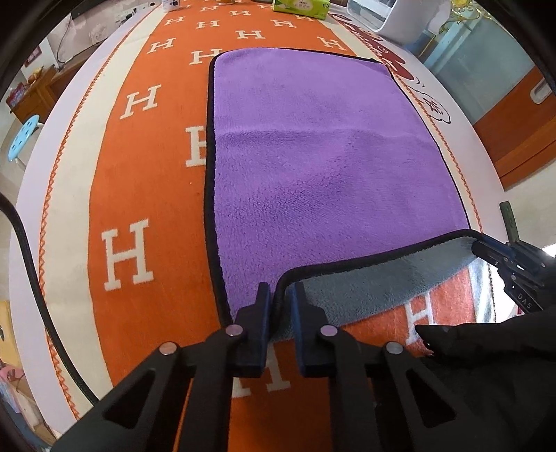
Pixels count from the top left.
Camera-to-point at (251, 151) range?
16.0 cm

Estimate how far from the lens the point at (332, 160) is.
16.8 cm

Tell me the distance between the camera and the point at (207, 82).
18.4 cm

Depth to the point at (376, 86), please.
22.4 cm

From the camera, how far is the point at (116, 107)?
16.1 cm

